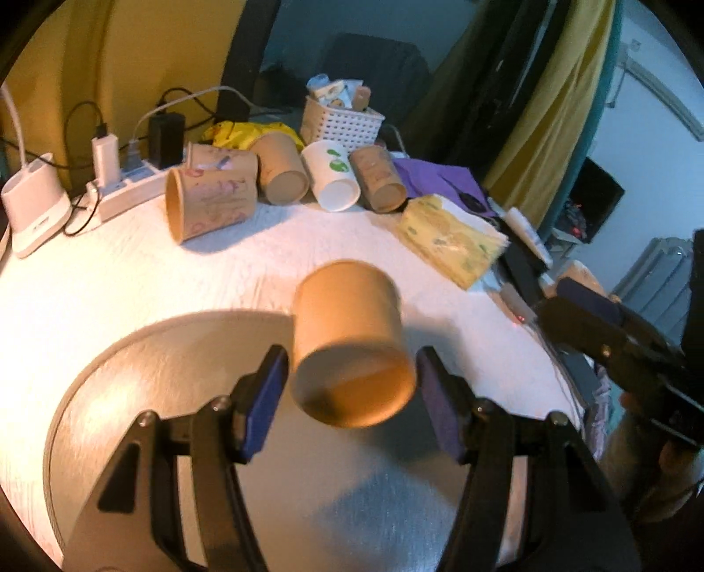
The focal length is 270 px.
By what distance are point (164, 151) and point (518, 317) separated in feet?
1.611

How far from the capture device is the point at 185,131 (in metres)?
0.275

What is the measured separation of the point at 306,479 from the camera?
0.132m

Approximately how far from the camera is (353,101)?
32.9 cm

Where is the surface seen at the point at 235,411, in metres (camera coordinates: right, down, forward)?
(-0.037, 0.040, 0.074)

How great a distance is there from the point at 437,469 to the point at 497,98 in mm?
1075

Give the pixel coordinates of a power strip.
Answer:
[119,192]

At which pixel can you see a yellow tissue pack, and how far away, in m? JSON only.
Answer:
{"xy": [453, 240], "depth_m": 0.291}

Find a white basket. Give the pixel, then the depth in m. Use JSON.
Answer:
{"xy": [341, 123], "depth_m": 0.324}

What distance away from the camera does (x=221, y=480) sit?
48 mm

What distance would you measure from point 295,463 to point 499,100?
1111 millimetres

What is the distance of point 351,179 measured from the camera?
0.307 metres

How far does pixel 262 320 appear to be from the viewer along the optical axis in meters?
0.200

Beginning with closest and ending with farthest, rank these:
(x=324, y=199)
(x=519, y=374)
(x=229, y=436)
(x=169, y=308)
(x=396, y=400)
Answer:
(x=229, y=436) → (x=396, y=400) → (x=169, y=308) → (x=519, y=374) → (x=324, y=199)

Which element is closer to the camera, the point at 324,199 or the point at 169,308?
the point at 169,308

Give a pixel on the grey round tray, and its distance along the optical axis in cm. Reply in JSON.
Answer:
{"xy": [154, 396], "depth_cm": 13.0}

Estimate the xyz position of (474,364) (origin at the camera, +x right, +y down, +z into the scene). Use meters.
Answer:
(0.123, 0.077, 0.239)

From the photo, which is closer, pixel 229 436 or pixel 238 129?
pixel 229 436

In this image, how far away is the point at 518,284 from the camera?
0.326m

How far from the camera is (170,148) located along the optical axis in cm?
24.5

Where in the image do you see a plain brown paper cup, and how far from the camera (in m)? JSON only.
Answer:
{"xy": [350, 341], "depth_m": 0.109}

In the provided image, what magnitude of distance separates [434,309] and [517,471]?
0.192 meters
